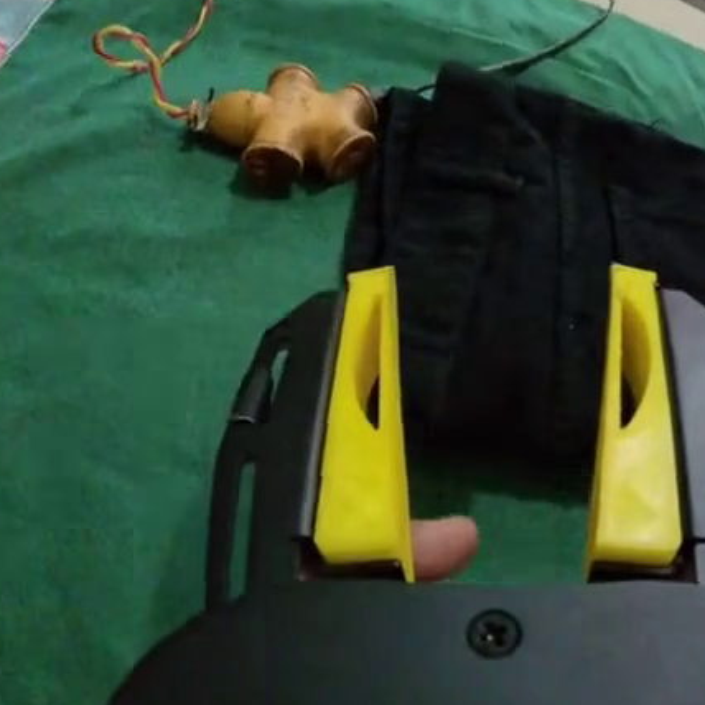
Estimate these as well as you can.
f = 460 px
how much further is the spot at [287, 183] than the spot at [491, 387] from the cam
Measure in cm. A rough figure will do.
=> around 6 cm
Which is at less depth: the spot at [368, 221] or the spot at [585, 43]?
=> the spot at [368, 221]
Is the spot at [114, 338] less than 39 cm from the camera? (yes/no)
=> yes
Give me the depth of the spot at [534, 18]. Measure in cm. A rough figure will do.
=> around 31 cm
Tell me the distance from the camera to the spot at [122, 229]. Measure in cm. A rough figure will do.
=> around 23 cm
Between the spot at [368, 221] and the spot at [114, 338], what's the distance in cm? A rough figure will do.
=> around 14 cm
